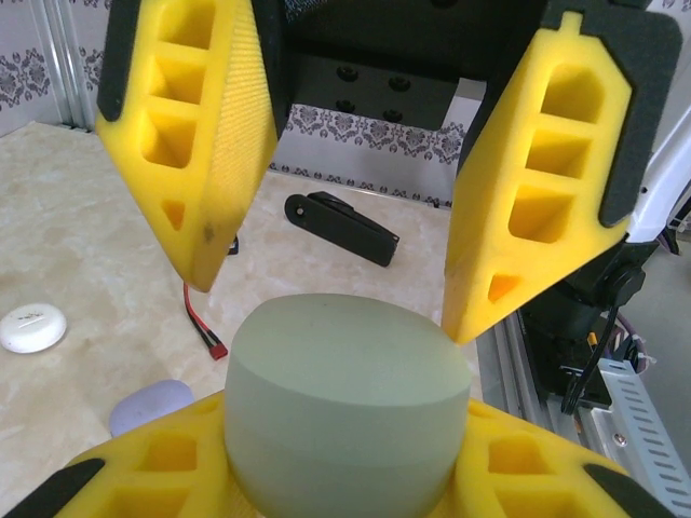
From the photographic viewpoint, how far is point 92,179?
0.579 m

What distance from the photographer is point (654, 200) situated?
335mm

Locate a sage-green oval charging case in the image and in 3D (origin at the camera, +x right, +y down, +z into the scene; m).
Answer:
[346,399], at (0.001, 0.019, 0.060)

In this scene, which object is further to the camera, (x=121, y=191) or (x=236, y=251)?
(x=121, y=191)

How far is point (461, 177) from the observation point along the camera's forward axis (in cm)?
12.2

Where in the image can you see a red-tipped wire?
(206, 329)

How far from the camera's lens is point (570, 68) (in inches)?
3.13

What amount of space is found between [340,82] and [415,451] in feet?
0.359

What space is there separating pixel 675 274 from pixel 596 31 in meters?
0.707

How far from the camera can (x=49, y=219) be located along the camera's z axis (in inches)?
19.67

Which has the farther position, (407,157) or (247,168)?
(407,157)

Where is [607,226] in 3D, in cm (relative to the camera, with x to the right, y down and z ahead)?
(5.0, -0.7, 7.9)

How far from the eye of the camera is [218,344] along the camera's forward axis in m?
0.388

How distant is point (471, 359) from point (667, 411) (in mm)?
200

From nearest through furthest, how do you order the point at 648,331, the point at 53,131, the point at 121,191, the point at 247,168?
the point at 247,168 → the point at 648,331 → the point at 121,191 → the point at 53,131

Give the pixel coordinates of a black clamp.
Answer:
[339,226]

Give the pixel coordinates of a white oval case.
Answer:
(31, 327)

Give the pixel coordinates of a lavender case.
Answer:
(152, 401)

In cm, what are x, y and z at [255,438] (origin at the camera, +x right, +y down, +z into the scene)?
(-1.3, 2.7, 6.4)

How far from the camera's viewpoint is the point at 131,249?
18.89 inches

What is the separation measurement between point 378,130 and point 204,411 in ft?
2.182

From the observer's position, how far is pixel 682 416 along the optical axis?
41.7cm
